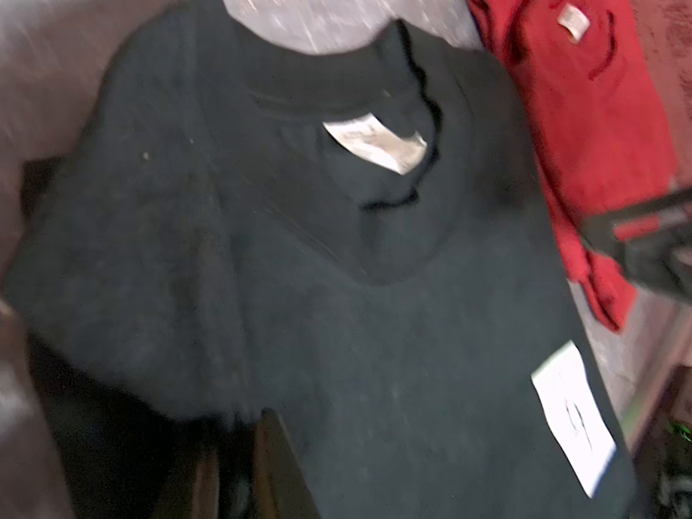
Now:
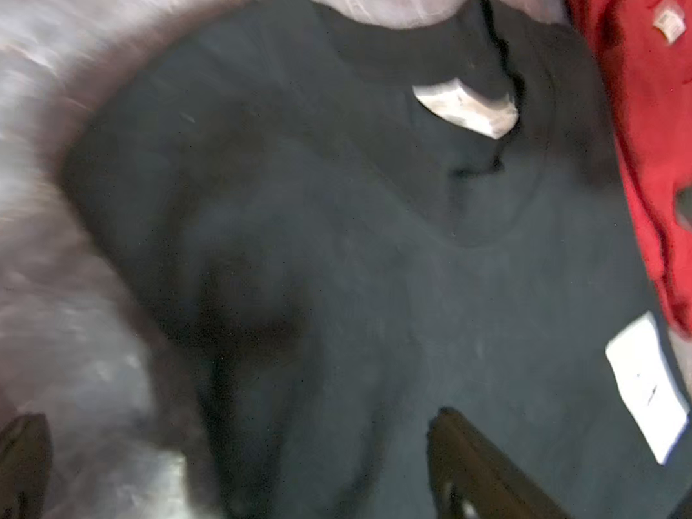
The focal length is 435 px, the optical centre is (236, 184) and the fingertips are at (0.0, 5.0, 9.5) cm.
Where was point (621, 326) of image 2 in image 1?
[548, 353]
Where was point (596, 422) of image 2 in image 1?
[522, 457]
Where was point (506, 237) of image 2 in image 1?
[424, 271]
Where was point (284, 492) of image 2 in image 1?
out of view
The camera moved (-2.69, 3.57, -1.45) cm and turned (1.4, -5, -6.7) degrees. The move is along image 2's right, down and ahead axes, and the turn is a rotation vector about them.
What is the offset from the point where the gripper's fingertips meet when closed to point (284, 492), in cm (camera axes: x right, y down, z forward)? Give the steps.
Match in image 1: out of view, so can't triangulate
Depth ≈ 12.2 cm
Right of the camera ≈ 1.3 cm
Down from the camera ≈ 8.1 cm
From the fingertips = (right, down, depth) - fingertips = (1.3, 8.1, 12.2) - (0.0, 5.0, 9.5) = (1.3, 3.1, 2.7) cm
If I closed now, would that point be between the fingertips? no
